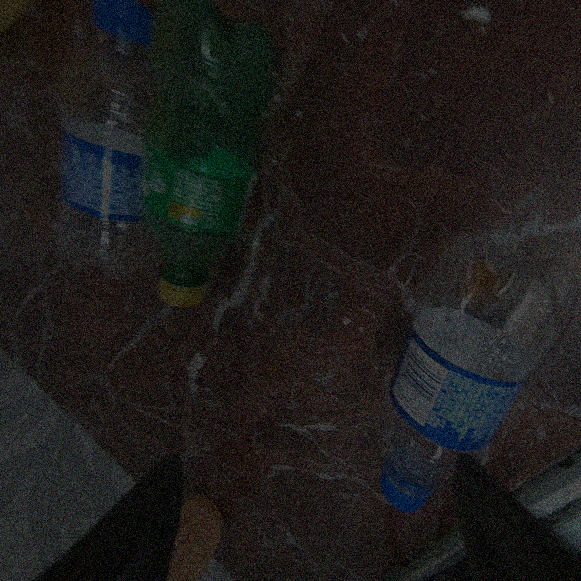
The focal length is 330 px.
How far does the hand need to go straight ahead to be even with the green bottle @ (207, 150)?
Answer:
11.4 centimeters
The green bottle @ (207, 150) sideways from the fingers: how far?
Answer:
5.3 centimeters to the left
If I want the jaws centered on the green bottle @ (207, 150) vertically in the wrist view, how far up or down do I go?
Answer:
7.2 centimeters up
